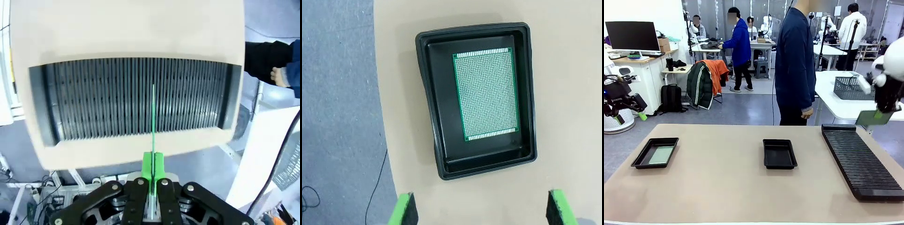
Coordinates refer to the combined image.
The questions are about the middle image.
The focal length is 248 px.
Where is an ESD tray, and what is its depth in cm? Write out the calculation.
Location: (439, 110)
Edges: (429, 106), (532, 92)
Span in pixels = sqrt((532 - 429)^2 + (106 - 92)^2) = 104 px
Actual span ≈ 13.1 cm
Distance from the camera = focal length * actual span / span in pixels = 248 * 13.1 / 104 = 31.2 cm
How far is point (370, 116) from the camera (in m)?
1.135
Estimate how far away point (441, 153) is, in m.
0.310
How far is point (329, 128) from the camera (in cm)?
109.7
